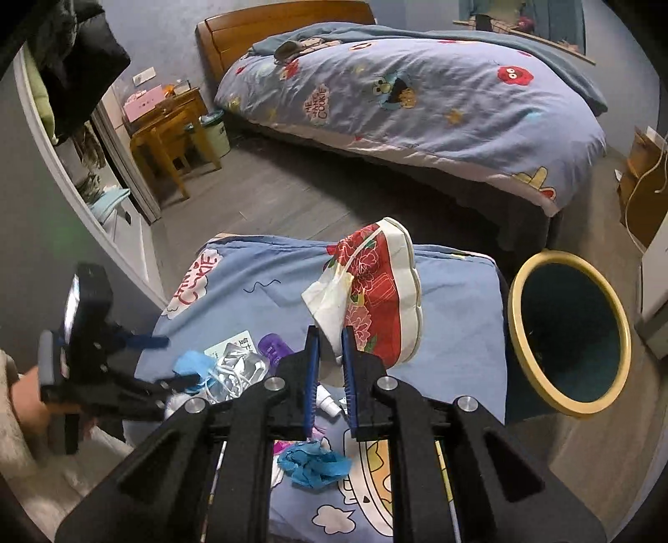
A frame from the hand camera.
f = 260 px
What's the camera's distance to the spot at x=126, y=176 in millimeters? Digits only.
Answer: 837
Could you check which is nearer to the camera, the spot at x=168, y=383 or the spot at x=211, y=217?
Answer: spot at x=168, y=383
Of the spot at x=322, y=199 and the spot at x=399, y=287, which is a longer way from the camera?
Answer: spot at x=322, y=199
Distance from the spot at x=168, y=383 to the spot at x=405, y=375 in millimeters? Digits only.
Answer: 251
